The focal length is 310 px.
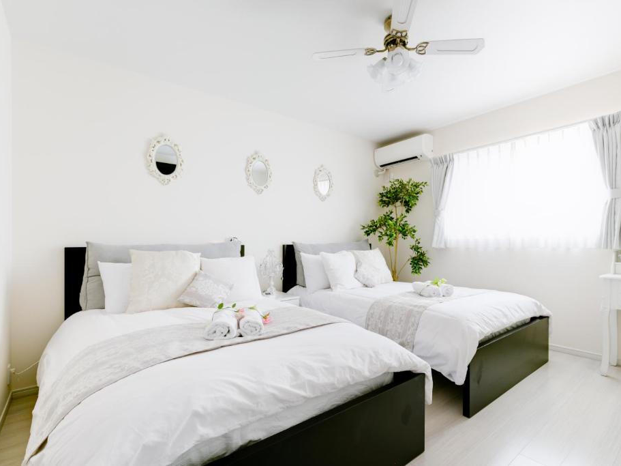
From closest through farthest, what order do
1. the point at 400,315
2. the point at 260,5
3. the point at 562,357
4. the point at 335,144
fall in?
the point at 260,5 < the point at 400,315 < the point at 562,357 < the point at 335,144

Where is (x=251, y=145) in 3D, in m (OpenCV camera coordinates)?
(-0.64, -0.96, 3.41)

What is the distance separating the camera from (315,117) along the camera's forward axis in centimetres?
375

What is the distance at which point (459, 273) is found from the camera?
12.3 ft

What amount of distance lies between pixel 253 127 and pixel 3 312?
8.30 feet

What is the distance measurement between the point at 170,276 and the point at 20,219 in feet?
3.86

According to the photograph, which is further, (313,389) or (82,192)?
(82,192)

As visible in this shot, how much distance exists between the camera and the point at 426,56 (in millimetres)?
2441

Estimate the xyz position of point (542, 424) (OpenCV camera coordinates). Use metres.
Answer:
(1.41, 1.17, 1.81)

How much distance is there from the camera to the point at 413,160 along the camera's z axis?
13.6ft

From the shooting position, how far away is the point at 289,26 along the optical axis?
6.94 ft

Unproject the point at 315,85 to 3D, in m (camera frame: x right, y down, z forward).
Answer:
(0.06, -1.40, 2.93)

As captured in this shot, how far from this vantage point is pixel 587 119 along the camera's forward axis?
9.12 ft

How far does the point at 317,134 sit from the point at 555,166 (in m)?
2.63

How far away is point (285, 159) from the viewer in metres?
3.68

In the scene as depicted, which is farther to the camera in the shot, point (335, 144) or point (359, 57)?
point (335, 144)

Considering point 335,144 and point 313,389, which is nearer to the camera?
point 313,389

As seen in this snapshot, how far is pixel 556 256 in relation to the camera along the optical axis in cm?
297

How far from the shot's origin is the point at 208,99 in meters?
3.13

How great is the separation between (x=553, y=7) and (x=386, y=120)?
1.98 meters

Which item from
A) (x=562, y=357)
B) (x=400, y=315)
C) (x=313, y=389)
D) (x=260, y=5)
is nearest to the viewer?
(x=313, y=389)

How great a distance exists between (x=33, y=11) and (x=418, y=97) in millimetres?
3079

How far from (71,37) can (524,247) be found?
439cm
